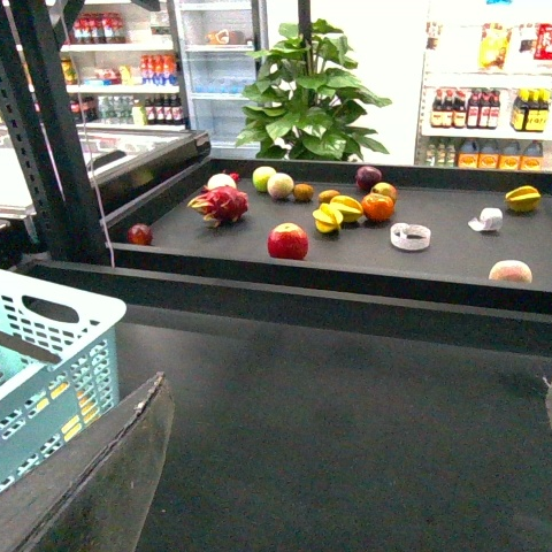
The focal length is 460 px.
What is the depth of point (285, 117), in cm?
227.4
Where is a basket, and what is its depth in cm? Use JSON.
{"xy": [14, 407], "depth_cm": 42.1}
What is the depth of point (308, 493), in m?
0.555
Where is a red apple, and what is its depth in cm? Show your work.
Pixel: (286, 238)
Edge pixels: (267, 241), (308, 241)
Apparent size = 308 - 267 = 41 px
Actual size ~ 9.5 cm
Distance from the camera = focal length * actual size / apparent size = 460 * 9.5 / 41 = 106.6 cm
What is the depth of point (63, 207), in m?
0.915
